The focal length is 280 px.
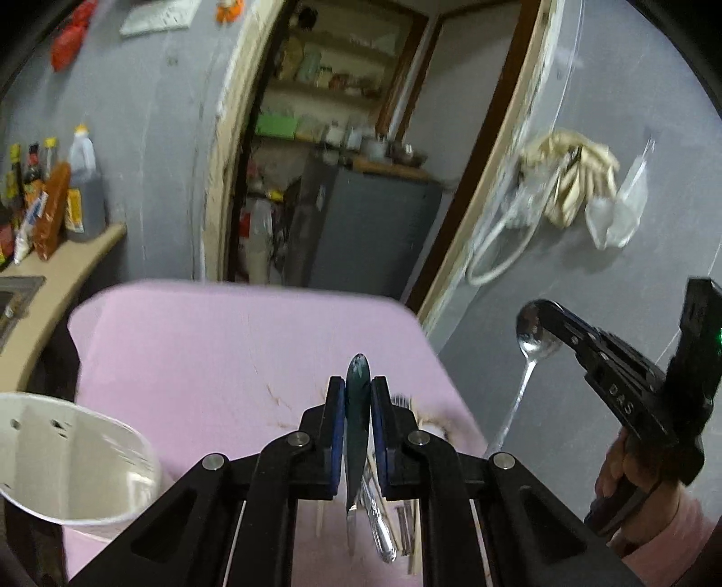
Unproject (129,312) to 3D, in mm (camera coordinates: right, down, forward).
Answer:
(-280, -3, 258)

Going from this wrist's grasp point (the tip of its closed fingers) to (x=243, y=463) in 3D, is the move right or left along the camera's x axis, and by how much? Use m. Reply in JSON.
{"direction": "left", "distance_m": 0.033}

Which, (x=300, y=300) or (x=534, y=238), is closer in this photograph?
(x=300, y=300)

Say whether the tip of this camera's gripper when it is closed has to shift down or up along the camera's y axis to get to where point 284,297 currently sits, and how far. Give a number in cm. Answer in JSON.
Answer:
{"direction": "up", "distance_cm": 6.0}

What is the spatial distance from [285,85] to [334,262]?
1.306 meters

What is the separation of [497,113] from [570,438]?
37.15 inches

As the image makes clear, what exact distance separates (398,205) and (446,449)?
109.5 cm

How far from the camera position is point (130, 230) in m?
0.468

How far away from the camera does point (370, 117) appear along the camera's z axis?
1563 mm

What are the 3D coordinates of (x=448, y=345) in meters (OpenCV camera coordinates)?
(0.352, 0.118, 1.029)

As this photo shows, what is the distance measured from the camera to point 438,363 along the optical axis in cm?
40.3

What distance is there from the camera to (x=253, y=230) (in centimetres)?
141.2

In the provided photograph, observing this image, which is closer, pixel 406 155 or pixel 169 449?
pixel 169 449

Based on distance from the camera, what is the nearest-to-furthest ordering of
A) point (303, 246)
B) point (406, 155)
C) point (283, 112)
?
point (406, 155)
point (303, 246)
point (283, 112)

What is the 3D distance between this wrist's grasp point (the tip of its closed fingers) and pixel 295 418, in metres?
0.178

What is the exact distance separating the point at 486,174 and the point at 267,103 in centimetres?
148.3

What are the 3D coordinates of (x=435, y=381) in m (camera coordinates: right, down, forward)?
(0.111, 0.094, 0.373)

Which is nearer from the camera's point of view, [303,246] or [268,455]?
[268,455]

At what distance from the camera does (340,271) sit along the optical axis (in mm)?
1172

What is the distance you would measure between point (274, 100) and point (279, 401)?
1.853m

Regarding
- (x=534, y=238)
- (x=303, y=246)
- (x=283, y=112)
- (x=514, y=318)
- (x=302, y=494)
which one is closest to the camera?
(x=302, y=494)

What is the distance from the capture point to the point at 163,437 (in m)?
0.202

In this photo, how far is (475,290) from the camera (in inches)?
35.33

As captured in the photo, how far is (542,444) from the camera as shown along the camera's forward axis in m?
0.593

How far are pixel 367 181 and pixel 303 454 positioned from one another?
3.329 ft

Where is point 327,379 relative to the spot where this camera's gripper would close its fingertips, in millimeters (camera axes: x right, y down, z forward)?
(-35, 43, 201)

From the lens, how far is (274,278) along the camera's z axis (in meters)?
1.693
